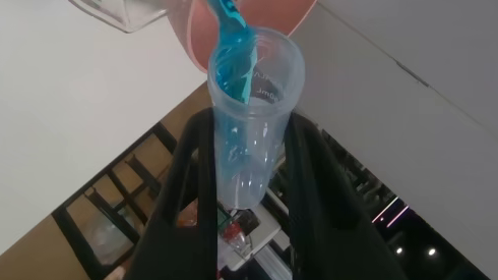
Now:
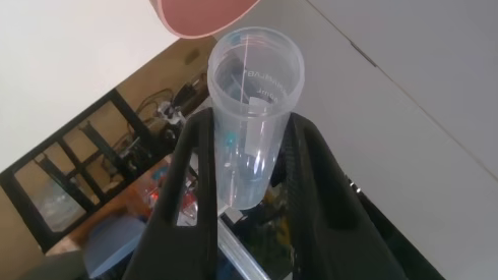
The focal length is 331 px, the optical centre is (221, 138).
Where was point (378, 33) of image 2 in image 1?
[428, 51]
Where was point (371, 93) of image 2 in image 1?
[425, 115]
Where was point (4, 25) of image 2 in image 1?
[46, 79]
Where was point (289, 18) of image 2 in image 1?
[327, 42]
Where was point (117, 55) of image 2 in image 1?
[154, 95]
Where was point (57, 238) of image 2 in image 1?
[107, 271]
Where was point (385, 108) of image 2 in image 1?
[443, 130]
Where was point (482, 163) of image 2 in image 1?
out of view
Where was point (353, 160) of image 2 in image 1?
[409, 186]
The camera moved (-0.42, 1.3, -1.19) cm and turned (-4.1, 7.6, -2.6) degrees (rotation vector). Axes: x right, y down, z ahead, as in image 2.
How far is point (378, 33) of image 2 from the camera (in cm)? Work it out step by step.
Same point in image 1: (428, 51)
Lens distortion: small
With the camera's turn undone = (428, 51) rotated by (4.1, -7.6, 2.6) degrees = (379, 40)
Parallax in y = 40 − 33 = 7 px, too small to triangulate
Depth by eye ≈ 37.4 cm
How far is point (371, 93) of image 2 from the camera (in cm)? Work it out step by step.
Same point in image 1: (425, 115)
Lens distortion: small
With the camera's turn undone = (425, 115) rotated by (4.1, -7.6, 2.6) degrees = (371, 101)
Parallax in y = 101 − 93 = 8 px, too small to triangulate
Depth by eye ≈ 45.6 cm
